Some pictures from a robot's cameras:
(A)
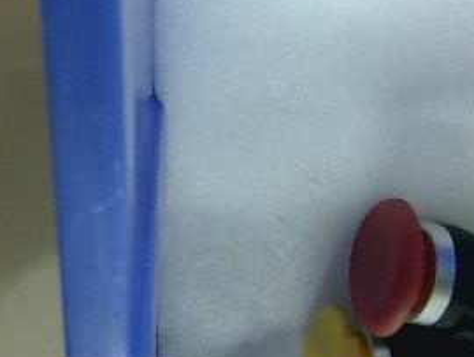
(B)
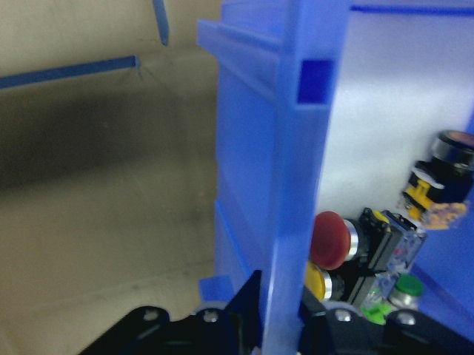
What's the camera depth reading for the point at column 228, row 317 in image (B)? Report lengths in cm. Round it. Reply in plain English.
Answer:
The z-distance from the camera to the point at column 228, row 317 in image (B) is 11 centimetres.
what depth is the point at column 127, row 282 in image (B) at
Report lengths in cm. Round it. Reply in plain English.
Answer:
The distance from the camera to the point at column 127, row 282 in image (B) is 39 centimetres.
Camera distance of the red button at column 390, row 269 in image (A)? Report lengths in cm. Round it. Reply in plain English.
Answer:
Relative to the camera, the red button at column 390, row 269 in image (A) sits at a depth of 23 centimetres.
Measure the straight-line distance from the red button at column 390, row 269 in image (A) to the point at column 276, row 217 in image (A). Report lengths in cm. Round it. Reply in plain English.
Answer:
The distance from the red button at column 390, row 269 in image (A) to the point at column 276, row 217 in image (A) is 4 centimetres.
